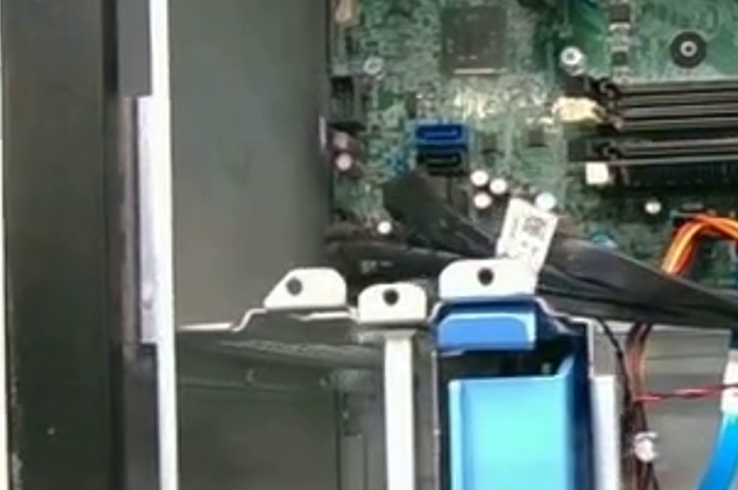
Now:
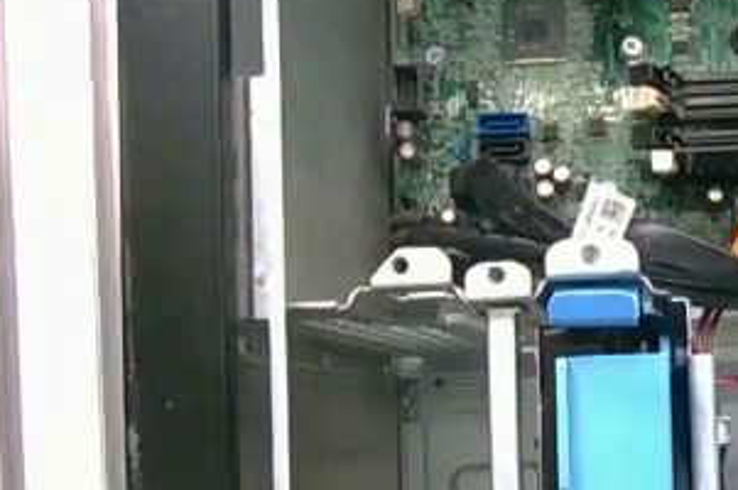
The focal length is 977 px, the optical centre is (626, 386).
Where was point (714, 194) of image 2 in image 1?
[652, 207]
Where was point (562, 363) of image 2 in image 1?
[457, 386]
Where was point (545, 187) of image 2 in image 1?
[482, 199]
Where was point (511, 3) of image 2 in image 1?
[450, 13]
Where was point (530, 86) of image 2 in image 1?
[469, 98]
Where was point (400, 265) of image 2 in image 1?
[295, 287]
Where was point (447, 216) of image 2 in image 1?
[383, 228]
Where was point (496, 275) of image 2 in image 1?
[390, 297]
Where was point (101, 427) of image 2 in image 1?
hidden
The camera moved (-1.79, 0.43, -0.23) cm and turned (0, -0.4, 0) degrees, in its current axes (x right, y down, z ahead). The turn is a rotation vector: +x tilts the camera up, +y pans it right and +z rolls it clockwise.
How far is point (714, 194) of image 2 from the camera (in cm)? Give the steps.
In image 1: (652, 207)
Lens distortion: small
Corrected for the turn = (652, 207) rotated by (0, 0.4, 0) degrees = (659, 207)
Parallax in x = 659 − 714 = -55 px
Pixels from centre = 659 − 626 = 33 px
Depth = (focal length × move right − pixels from centre × move ahead) ÷ parallax = (977 × (-1.79) − 33 × (-0.23)) ÷ (-55) = (-1748.83 − (-7.59)) ÷ (-55) = -1741.24 ÷ (-55) = 31.7 cm
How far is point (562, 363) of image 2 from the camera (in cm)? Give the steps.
In image 1: (457, 386)
Lens distortion: small
Corrected for the turn = (457, 386) rotated by (0, 0.4, 0) degrees = (464, 386)
Parallax in x = 464 − 562 = -98 px
Pixels from centre = 464 − 626 = -162 px
Depth = (focal length × move right − pixels from centre × move ahead) ÷ parallax = (977 × (-1.79) − (-162) × (-0.23)) ÷ (-98) = (-1748.83 − 37.26) ÷ (-98) = -1786.09 ÷ (-98) = 18.2 cm
